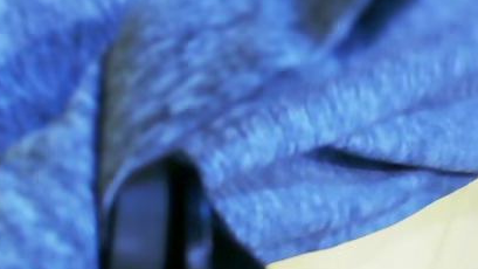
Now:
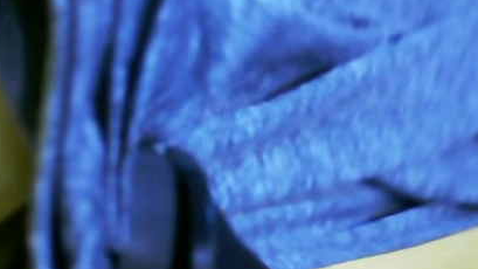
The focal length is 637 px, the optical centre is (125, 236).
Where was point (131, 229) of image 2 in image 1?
moved
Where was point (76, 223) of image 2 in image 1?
moved
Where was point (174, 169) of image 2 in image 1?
on the gripper
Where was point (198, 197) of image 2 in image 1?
on the gripper
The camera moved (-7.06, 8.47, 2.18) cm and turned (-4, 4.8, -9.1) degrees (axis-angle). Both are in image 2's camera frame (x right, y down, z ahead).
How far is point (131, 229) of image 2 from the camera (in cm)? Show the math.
Match in image 1: it moved, so can't triangulate
Estimated depth ~ 9.6 cm
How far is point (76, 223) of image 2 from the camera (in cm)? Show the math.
Match in image 1: it moved, so can't triangulate
Estimated depth ~ 9.2 cm
